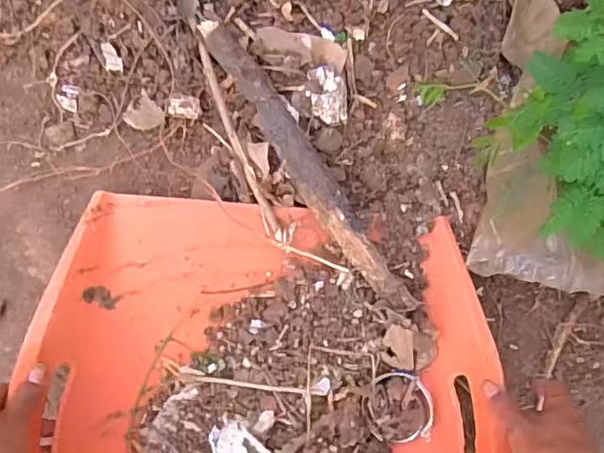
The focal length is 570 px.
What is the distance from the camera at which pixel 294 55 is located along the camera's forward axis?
60.5 cm

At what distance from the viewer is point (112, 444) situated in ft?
1.824

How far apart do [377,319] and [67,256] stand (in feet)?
1.026

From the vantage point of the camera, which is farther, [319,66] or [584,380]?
[584,380]

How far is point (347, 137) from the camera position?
630 millimetres

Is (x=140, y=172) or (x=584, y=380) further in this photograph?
(x=584, y=380)

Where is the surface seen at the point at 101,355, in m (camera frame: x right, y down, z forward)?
(-0.198, 0.127, 0.561)

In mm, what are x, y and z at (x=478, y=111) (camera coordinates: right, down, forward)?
(191, -125, 618)

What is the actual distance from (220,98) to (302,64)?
94 mm

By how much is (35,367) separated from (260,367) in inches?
8.30

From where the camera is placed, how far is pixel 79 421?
0.539 metres

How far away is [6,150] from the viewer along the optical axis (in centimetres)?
58.7

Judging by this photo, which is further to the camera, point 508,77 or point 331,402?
point 508,77

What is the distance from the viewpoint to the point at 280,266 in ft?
1.983

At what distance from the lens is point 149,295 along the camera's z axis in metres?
0.587

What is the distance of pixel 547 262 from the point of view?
1.938 ft

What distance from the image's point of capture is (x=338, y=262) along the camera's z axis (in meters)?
0.613

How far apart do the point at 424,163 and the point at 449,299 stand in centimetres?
15.1

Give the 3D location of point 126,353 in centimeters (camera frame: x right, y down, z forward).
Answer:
(-17.8, 12.9, 57.7)

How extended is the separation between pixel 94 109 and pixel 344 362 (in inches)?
14.50

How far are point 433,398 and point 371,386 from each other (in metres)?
0.068
